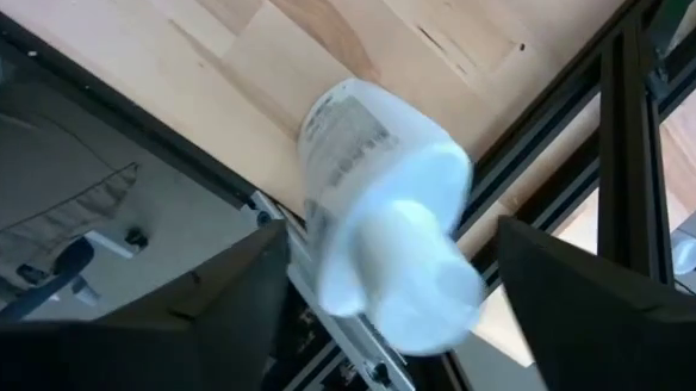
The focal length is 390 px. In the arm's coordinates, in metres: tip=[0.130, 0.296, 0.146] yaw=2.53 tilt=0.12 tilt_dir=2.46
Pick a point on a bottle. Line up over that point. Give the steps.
Bottle: pixel (386, 165)
Where the gripper would land: (401, 240)
Offset right in the image ≈ -0.003 m
Offset up in the image ≈ 0.020 m
Image right, in the arm's axes = (cos(yaw), sin(yaw)) = (cos(2.53), sin(2.53)) = (-0.819, 0.574)
Image up, in the arm's axes = (-sin(yaw), cos(yaw)) = (-0.574, -0.819)
Move = offset right · image right + offset up · image up = -0.003 · (-0.819, 0.574) + 0.020 · (-0.574, -0.819) = (-0.009, -0.018) m
New position = tip + move = (0.130, 0.296) + (-0.009, -0.018) = (0.121, 0.278) m
Length of the move = √((-0.009)² + (-0.018)²) = 0.02012 m
Lined up before moving (within 0.02 m)? 0.02012 ≥ 0.02, so no
